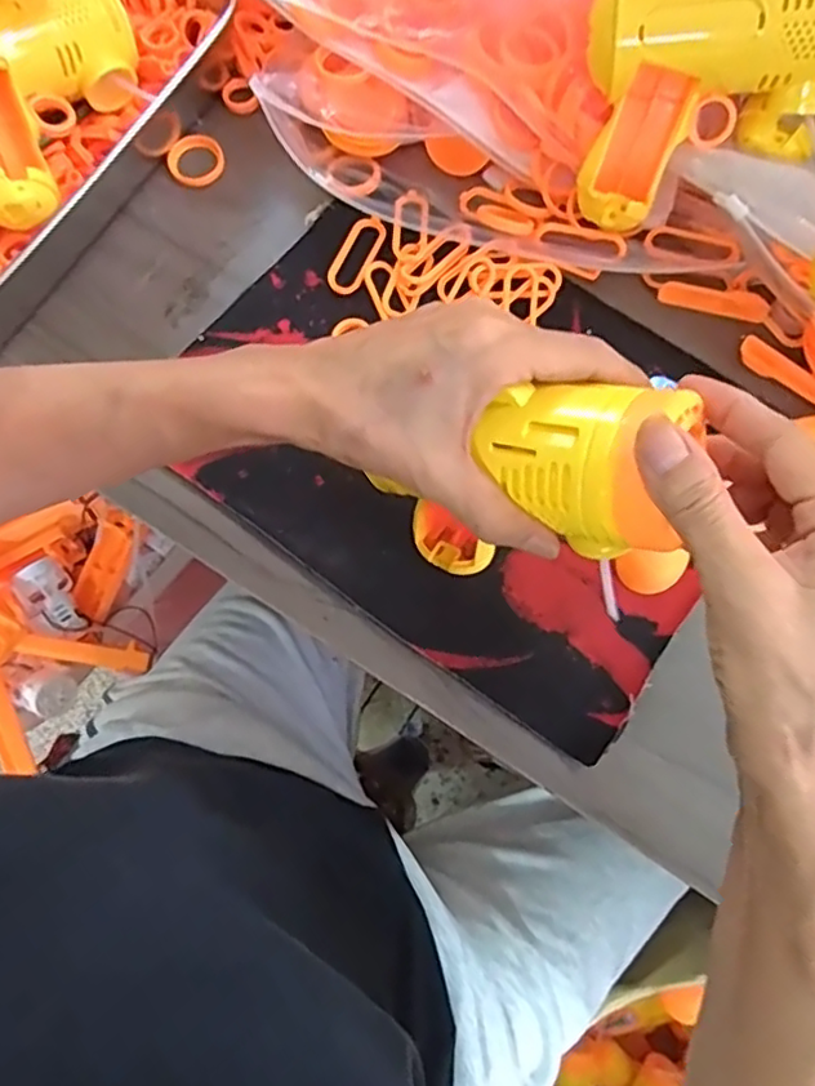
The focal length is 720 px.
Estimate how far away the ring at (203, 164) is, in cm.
46.2
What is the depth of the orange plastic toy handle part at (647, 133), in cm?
38.6
